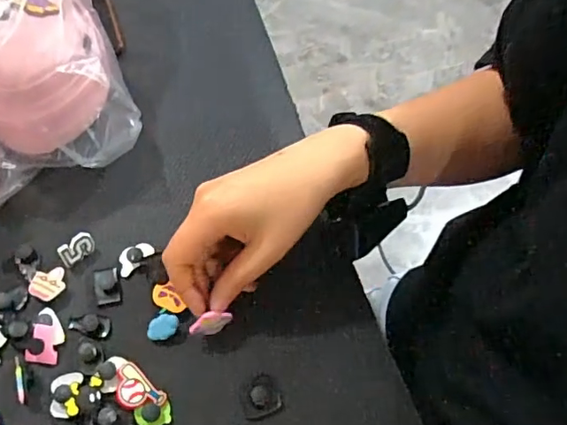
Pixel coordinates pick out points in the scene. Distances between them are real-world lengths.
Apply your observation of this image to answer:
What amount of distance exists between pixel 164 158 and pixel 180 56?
115mm

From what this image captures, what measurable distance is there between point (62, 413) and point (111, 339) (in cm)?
5.5

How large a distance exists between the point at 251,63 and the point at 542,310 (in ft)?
1.040

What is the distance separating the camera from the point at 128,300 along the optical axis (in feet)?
1.136

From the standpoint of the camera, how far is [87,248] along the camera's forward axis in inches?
13.97

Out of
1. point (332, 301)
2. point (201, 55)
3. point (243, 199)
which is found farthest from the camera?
point (201, 55)

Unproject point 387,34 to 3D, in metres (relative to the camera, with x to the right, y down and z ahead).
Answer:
(0.312, -0.550, 1.684)

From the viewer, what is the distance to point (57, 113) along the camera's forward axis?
35.2cm

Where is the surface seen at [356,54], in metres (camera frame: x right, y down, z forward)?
(0.210, -0.477, 1.624)

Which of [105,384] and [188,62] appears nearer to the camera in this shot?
[105,384]

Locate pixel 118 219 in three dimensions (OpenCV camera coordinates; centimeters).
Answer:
(-12.6, 0.6, 37.3)

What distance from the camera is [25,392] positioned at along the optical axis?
298 mm

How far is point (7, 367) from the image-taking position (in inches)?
12.23

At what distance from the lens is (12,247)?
347 mm

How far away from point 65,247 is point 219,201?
0.124 metres

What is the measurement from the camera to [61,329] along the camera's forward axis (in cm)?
32.6

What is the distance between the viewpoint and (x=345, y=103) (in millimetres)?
1554

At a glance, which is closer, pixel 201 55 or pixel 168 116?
pixel 168 116

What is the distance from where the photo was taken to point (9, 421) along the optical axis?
0.960 ft

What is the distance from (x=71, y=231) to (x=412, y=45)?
151.7 cm

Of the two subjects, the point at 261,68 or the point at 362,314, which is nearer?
the point at 362,314

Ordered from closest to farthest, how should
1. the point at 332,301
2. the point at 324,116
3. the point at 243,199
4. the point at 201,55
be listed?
the point at 243,199 → the point at 332,301 → the point at 201,55 → the point at 324,116

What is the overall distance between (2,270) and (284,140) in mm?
243
